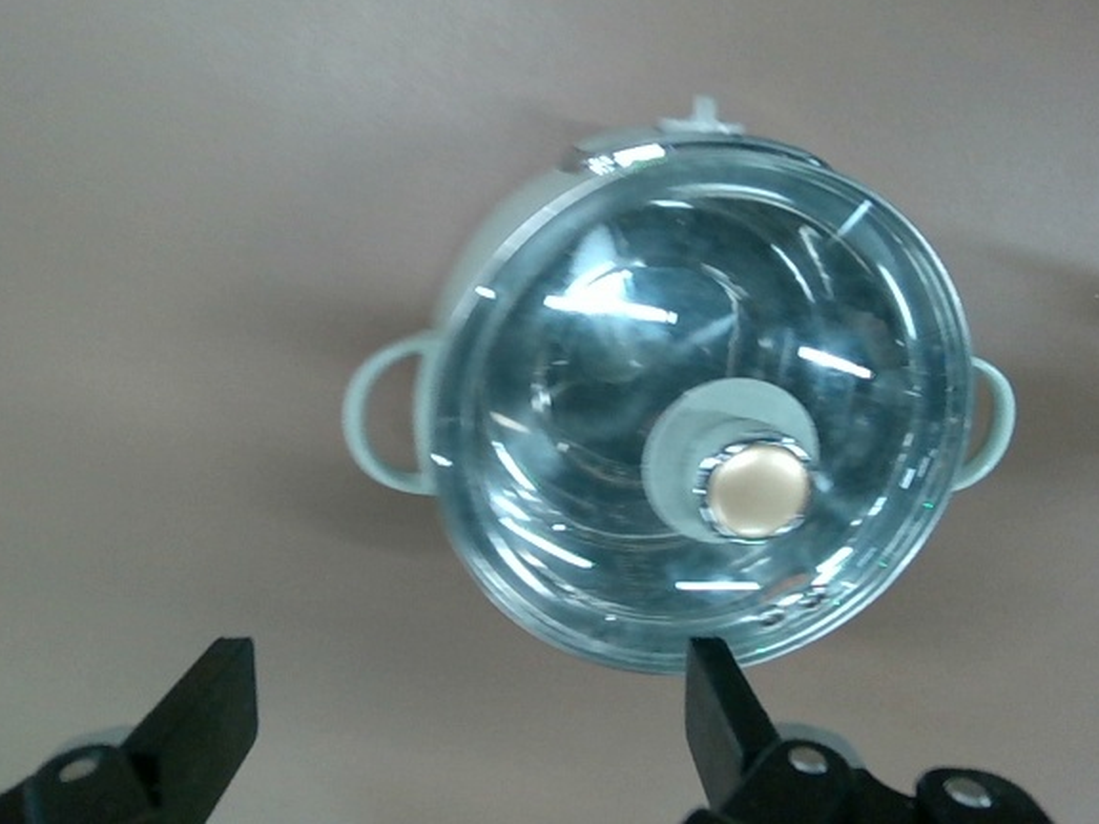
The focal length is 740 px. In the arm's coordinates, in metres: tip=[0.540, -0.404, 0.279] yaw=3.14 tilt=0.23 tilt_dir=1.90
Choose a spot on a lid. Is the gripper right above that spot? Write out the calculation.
Lid: pixel (659, 508)
Going straight down, the gripper lands at: (465, 421)
Offset right in the image ≈ 0.072 m
Offset up in the image ≈ -0.027 m
Image right, in the arm's axes = (cos(yaw), sin(yaw)) = (cos(3.14), sin(3.14)) = (-1.000, 0.002)
Image up, in the arm's axes = (-sin(yaw), cos(yaw)) = (-0.002, -1.000)
Move = offset right · image right + offset up · image up = 0.072 · (-1.000, 0.002) + (-0.027) · (-0.002, -1.000) = (-0.072, 0.027) m
New position = tip + move = (0.540, -0.404) + (-0.072, 0.027) = (0.468, -0.377) m
Length of the move = √((-0.072)² + 0.027²) = 0.077 m
Lined up (within 0.02 m)? 0.077 ≥ 0.02, so no
